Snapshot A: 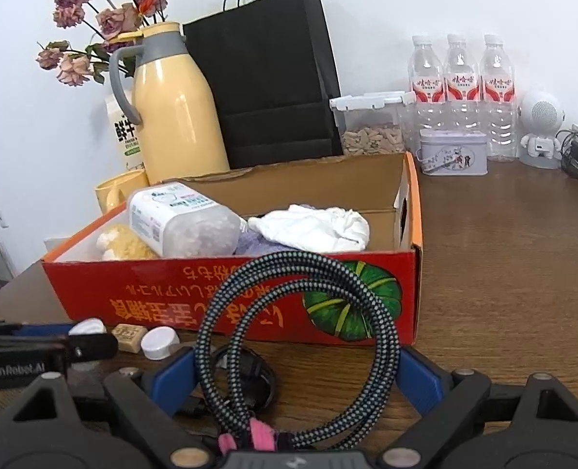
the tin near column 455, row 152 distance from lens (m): 0.49
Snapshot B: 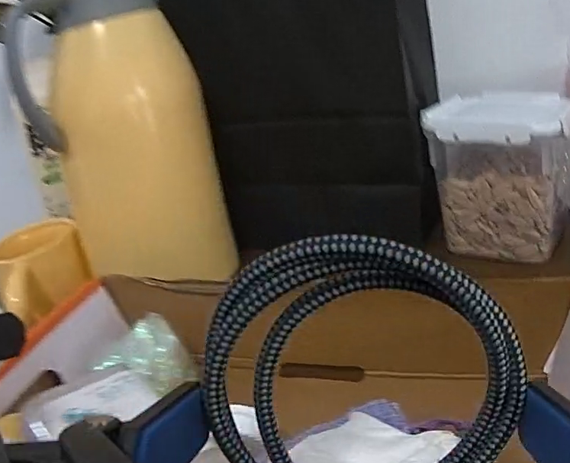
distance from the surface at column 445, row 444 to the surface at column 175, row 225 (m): 0.31
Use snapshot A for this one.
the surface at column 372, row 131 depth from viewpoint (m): 0.52
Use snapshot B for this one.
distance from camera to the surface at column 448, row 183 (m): 0.46
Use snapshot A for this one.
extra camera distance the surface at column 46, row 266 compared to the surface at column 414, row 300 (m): 0.08
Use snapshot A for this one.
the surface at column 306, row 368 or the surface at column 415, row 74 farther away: surface at column 415, row 74
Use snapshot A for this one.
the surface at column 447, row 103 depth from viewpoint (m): 0.54
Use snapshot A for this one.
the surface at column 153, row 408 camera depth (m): 0.07
